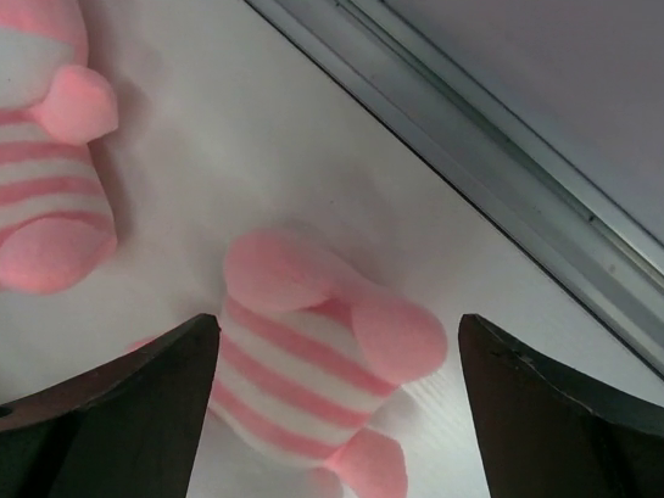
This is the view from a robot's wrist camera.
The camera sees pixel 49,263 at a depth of 20.5 centimeters.
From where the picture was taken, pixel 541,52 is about 22.4 centimeters away.
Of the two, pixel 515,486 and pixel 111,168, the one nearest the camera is pixel 515,486.
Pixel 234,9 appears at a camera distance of 24.4 centimeters.
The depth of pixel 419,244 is 23.3 centimeters.
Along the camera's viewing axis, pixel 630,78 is 21.3 centimeters out.
